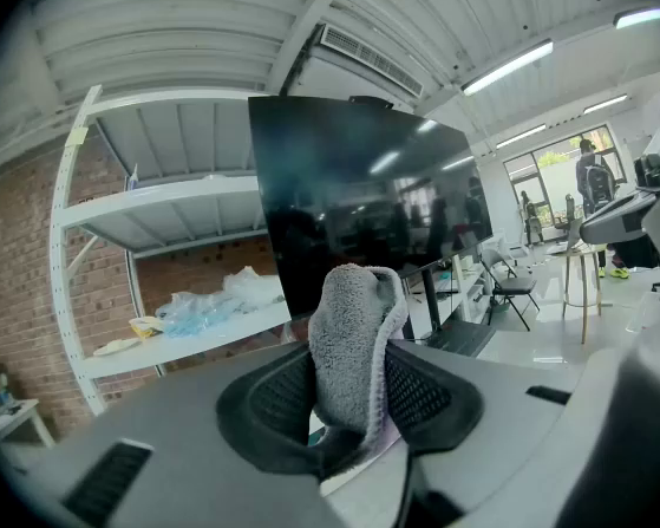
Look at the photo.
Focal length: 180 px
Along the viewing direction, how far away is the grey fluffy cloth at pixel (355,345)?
Its depth is about 9.0 cm.
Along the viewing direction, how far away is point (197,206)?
Its depth is about 50.9 cm.
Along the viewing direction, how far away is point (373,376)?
Its depth is about 8.3 cm.
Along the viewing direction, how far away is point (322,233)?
Its depth is about 50.6 cm.
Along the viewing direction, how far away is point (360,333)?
Its depth is about 9.2 cm.
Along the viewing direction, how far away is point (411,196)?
Its depth is about 61.4 cm.
